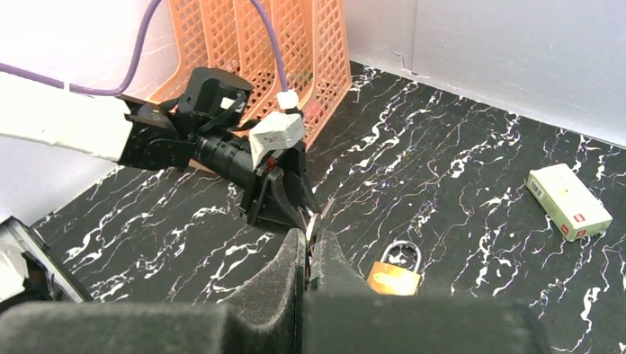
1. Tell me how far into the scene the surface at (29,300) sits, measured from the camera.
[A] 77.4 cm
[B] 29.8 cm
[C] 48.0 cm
[C] 48.0 cm
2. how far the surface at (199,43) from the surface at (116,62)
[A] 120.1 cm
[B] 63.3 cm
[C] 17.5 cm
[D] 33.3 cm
[C] 17.5 cm
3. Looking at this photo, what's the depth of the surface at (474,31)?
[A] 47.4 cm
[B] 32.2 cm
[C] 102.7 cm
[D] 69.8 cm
[D] 69.8 cm
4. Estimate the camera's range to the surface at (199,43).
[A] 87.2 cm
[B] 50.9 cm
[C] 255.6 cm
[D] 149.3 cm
[A] 87.2 cm
